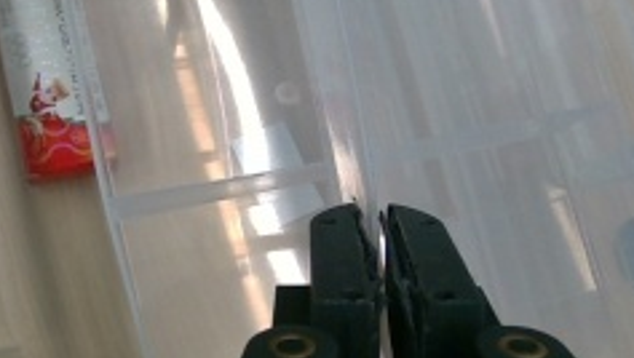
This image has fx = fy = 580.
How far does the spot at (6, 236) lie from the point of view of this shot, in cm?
26.7
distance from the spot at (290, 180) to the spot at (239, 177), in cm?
2.5
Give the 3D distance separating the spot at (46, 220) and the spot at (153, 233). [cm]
5.1
